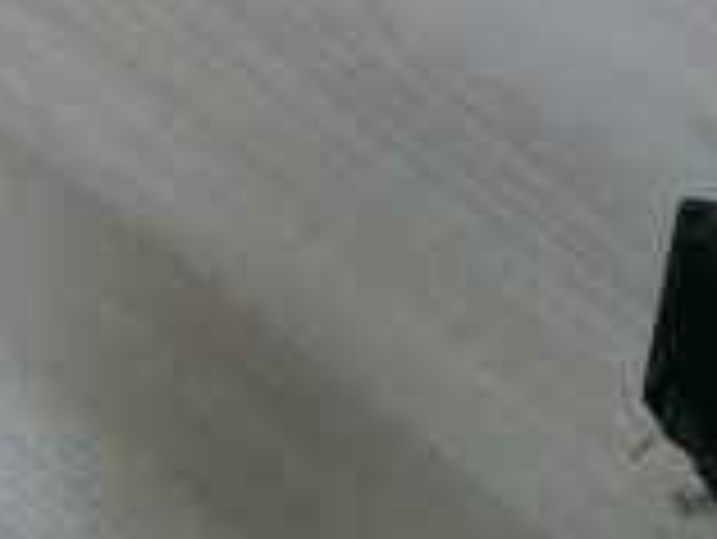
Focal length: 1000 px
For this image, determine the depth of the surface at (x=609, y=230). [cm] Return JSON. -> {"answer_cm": 17.6}
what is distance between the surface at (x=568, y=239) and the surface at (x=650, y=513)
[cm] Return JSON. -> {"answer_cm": 4.5}
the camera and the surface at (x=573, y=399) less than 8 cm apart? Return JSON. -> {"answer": false}
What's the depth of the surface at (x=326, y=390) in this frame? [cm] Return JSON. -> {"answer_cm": 16.8}
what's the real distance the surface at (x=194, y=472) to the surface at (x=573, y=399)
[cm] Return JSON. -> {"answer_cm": 6.2}
